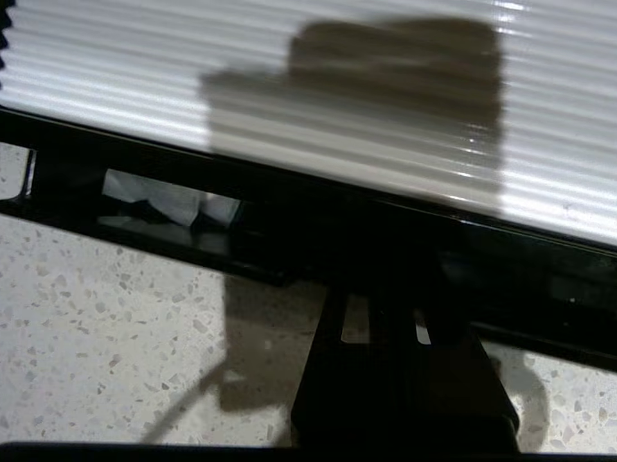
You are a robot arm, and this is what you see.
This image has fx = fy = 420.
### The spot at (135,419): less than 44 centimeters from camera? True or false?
true

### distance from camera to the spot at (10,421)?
19.0 centimeters

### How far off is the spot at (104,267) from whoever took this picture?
17.7 centimeters

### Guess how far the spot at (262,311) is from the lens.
16.4 centimeters

